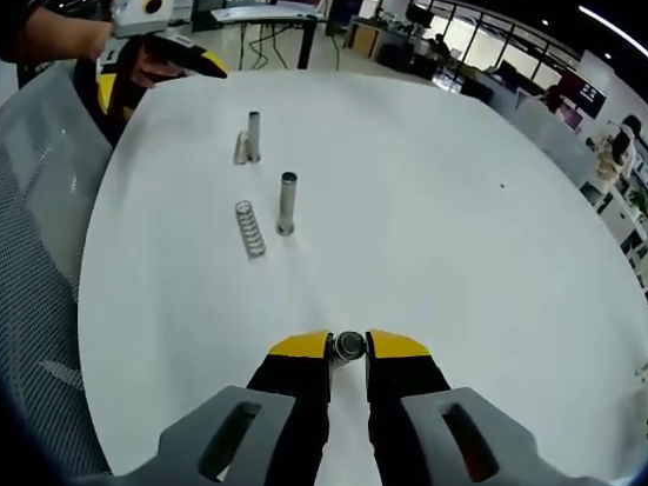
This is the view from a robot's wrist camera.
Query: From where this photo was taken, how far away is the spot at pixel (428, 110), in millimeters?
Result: 502 millimeters
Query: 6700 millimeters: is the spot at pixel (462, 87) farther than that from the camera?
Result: no
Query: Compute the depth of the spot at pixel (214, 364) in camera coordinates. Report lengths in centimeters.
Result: 13.9 centimeters
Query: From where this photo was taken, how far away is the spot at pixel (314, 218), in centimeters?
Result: 22.9 centimeters
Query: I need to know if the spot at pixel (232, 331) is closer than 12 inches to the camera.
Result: yes
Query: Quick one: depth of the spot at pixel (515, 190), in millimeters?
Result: 358 millimeters
